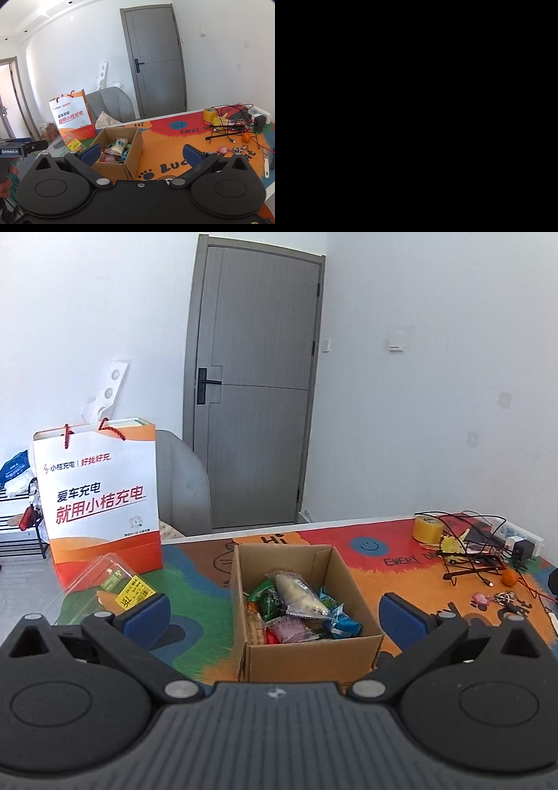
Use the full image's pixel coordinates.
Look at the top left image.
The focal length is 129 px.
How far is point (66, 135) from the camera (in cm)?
52.0
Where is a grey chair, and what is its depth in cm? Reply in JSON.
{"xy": [111, 105], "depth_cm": 117.2}
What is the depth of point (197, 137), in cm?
51.6
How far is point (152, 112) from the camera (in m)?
2.268
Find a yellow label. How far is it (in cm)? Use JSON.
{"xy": [73, 143], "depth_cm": 50.9}
